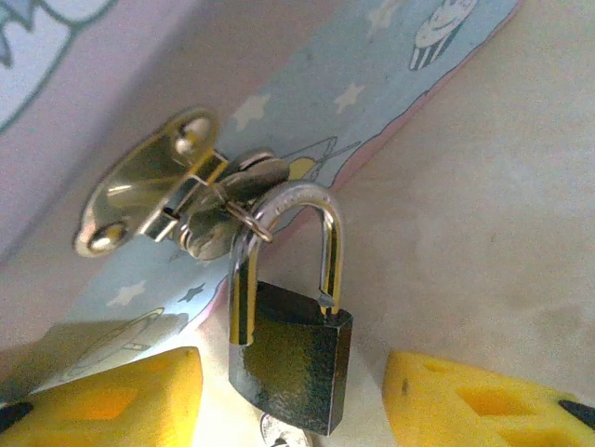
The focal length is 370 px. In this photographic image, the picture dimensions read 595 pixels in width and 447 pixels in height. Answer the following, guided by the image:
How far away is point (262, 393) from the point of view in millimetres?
89

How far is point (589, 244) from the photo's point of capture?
0.267ft

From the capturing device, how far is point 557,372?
0.081 metres

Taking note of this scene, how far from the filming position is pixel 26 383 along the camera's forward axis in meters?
0.070

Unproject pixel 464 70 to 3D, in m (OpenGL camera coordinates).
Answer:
(0.043, 0.040, -0.093)

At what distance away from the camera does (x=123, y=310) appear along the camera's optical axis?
0.074 meters

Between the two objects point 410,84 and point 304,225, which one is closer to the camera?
point 410,84

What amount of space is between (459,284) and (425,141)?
0.037 metres

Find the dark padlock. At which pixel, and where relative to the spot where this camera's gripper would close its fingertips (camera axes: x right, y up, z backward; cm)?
[293, 358], offset (-0.2, 0.5, 0.8)

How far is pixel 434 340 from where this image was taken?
0.295ft

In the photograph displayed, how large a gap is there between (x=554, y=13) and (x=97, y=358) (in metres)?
0.135

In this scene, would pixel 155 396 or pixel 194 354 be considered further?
pixel 194 354

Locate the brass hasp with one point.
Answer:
[139,200]

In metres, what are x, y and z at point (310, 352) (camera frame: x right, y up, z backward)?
(0.003, -0.028, -0.083)

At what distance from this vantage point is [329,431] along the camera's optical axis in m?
0.084

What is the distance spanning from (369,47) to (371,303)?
61 millimetres

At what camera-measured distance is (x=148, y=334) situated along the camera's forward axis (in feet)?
0.305

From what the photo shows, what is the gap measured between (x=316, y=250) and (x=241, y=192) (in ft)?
0.133

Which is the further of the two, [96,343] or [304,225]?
[304,225]
